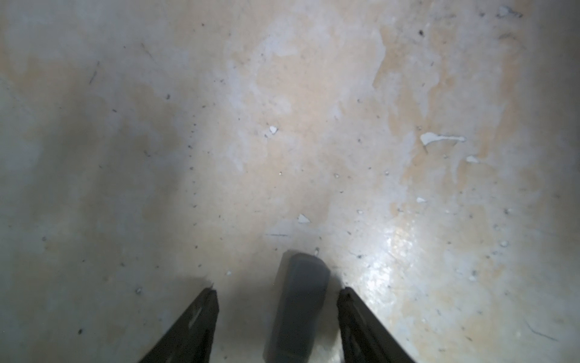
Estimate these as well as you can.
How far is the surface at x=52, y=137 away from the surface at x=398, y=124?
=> 0.175 meters
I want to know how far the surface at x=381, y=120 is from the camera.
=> 0.097 meters
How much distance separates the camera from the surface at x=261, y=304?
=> 0.097 meters
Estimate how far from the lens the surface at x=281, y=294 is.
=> 0.096 meters
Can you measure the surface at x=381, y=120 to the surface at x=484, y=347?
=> 0.108 meters
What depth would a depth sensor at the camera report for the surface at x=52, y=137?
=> 0.105 meters
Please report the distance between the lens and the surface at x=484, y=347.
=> 0.092 meters
